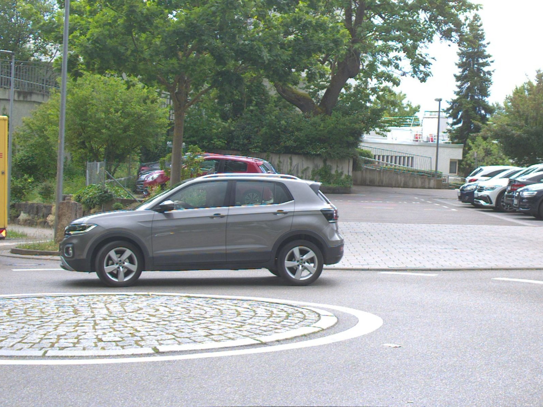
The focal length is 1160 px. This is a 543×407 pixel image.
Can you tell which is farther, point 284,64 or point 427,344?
point 284,64

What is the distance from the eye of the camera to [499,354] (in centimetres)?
1014

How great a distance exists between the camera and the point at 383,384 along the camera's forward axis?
28.2ft

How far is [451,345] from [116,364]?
313 centimetres

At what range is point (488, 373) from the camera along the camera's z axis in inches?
360

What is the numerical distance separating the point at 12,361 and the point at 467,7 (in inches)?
1777

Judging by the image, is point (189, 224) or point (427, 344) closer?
point (427, 344)

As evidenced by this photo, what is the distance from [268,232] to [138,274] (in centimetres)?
189

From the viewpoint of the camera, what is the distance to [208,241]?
16244 mm

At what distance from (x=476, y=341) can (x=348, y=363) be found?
6.23 ft

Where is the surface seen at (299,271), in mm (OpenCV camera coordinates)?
(415, 992, 17014)

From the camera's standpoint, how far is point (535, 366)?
9.56 meters

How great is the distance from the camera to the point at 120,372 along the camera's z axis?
352 inches

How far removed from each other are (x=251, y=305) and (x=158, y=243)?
3000mm

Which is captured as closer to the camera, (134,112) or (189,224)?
(189,224)

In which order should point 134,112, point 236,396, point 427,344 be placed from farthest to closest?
1. point 134,112
2. point 427,344
3. point 236,396

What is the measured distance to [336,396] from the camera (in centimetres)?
807

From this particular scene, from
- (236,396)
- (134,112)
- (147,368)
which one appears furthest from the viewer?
(134,112)

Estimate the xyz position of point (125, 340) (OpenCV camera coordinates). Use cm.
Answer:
(-131, 122, 1042)

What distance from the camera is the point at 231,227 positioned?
16262 mm

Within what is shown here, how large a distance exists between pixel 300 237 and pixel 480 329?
5000mm

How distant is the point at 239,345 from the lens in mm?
10393

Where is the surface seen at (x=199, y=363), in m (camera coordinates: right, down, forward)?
(-0.58, 1.29, 9.43)
